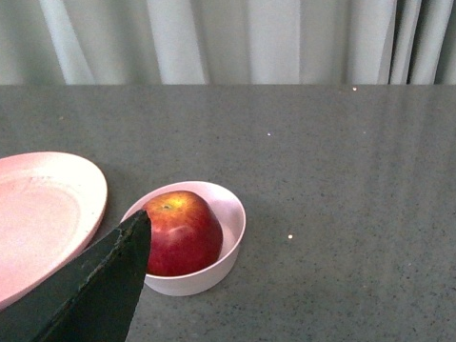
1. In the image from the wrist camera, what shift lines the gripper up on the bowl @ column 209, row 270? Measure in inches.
left 2.7, down 7.9
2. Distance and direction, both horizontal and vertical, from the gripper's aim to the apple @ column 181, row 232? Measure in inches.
left 3.6, down 6.6
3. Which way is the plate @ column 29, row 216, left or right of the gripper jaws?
left
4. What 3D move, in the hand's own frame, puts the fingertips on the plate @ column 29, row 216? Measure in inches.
left 11.4, down 8.8, forward 9.7
